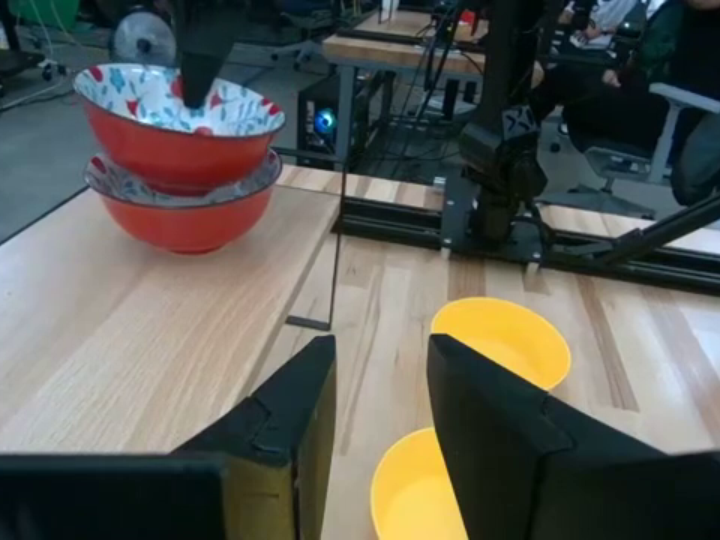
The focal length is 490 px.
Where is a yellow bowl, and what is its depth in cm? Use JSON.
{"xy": [500, 329], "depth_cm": 47.0}
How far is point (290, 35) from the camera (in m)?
4.896
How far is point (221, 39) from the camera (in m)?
0.314
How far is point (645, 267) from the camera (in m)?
0.586
